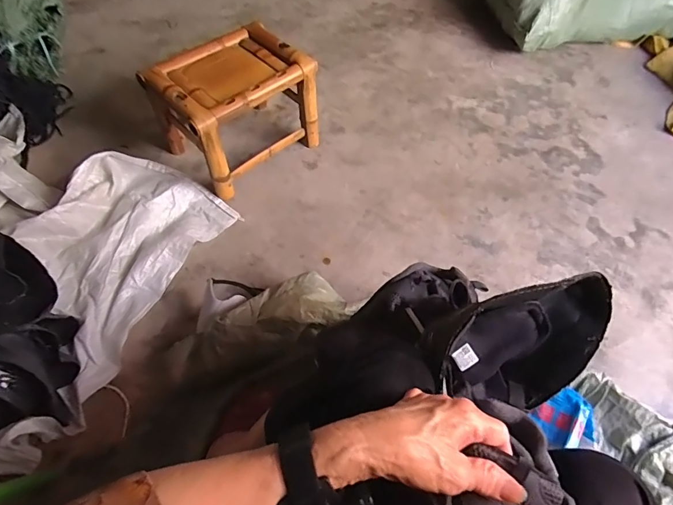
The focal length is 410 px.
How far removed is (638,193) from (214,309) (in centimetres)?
119.1

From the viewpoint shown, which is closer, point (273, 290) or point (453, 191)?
point (273, 290)

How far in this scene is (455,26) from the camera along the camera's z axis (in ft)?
5.521

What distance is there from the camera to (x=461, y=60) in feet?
5.007

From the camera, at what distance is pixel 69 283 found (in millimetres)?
942

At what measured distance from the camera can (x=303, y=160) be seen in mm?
1219

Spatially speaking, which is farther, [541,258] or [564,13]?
[564,13]

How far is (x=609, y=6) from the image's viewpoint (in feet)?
4.788

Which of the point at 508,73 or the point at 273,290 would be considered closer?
the point at 273,290

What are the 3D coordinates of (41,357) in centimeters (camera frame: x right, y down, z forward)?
(-55.9, 20.0, 77.4)

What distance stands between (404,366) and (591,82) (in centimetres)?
154.0

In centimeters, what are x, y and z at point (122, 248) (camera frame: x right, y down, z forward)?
(-51.6, -1.0, 98.7)

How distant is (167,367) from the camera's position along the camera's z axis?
2.621 ft

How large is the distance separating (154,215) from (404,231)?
64.4 cm

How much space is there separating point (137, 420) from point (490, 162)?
1112mm

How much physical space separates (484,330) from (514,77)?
130.0cm

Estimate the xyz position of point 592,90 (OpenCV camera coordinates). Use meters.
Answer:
(0.915, -0.578, 1.450)

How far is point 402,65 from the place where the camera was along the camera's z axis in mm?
1502

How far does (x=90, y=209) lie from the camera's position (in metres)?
1.031

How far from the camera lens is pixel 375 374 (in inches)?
15.44

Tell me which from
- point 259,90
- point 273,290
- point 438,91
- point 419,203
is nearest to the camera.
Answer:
point 273,290

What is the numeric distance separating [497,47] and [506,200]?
2.654 ft

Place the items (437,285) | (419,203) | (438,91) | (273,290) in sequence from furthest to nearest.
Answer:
1. (438,91)
2. (419,203)
3. (273,290)
4. (437,285)
